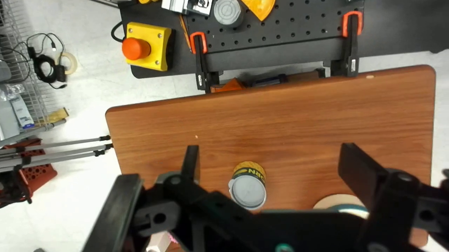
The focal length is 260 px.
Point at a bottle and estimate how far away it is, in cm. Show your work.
Location: (249, 169)
Opposite edges: (228, 187), (265, 184)
Span in pixels = √((265 - 228)² + (187 - 184)²) = 37 px
Real span ≈ 6.7 cm
Distance = focal length · real span / span in pixels = 260 · 6.7 / 37 = 47.1 cm
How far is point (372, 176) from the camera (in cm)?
12.8
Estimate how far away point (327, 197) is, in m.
0.483
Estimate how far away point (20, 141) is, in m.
1.408
